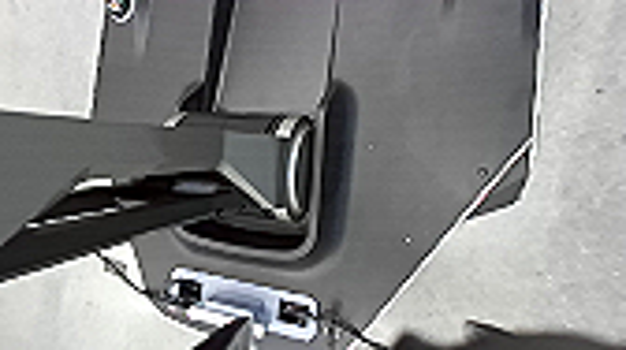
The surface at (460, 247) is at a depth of 65.1 centimetres.
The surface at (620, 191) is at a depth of 55.8 centimetres.
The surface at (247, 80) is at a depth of 50.5 centimetres.
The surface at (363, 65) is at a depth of 40.7 centimetres.
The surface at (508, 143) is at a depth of 35.7 centimetres.
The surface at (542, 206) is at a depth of 59.8 centimetres.
